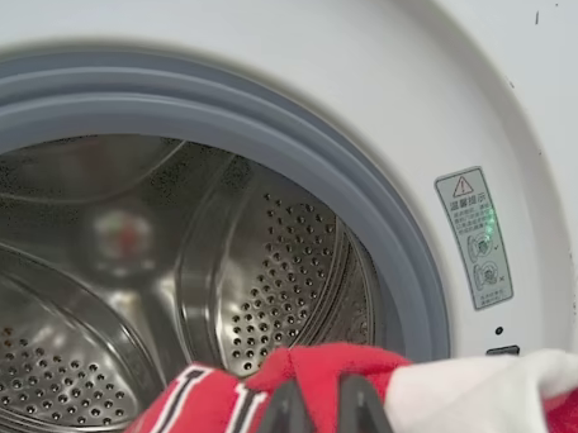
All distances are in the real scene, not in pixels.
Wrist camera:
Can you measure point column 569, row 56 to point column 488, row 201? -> 7.5 cm.
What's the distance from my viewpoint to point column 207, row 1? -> 24.7 cm.
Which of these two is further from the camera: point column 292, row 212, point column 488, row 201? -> Point column 292, row 212.
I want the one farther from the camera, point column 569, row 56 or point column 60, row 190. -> Point column 60, row 190.
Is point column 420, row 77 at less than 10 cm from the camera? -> No.
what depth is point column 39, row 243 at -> 56.6 cm.
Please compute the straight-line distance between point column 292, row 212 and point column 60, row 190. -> 20.8 cm.
